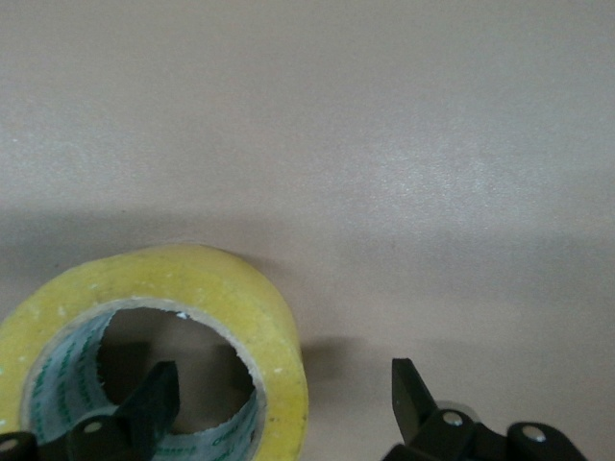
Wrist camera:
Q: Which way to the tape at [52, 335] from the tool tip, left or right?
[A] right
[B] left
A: [B] left
